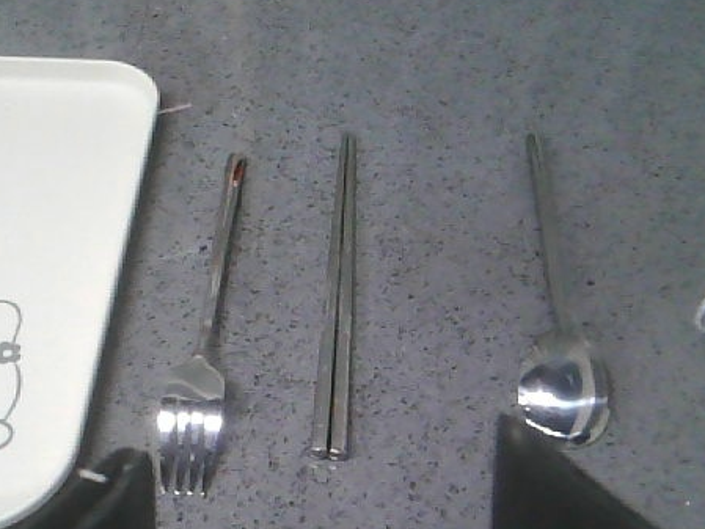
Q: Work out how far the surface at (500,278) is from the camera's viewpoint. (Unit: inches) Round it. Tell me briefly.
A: Roughly 14 in.
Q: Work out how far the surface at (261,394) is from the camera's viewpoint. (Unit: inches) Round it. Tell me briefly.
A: Roughly 12 in.
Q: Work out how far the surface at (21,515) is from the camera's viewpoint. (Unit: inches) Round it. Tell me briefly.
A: Roughly 10 in.
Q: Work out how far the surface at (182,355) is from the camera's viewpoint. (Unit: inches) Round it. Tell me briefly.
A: Roughly 13 in.
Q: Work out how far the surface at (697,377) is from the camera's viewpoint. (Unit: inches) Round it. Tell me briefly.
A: Roughly 13 in.
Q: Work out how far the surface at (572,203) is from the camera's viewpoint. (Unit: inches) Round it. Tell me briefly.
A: Roughly 15 in.
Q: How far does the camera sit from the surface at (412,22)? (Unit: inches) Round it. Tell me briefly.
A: It's 19 in away.
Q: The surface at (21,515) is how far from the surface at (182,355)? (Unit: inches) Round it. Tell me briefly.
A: approx 3 in
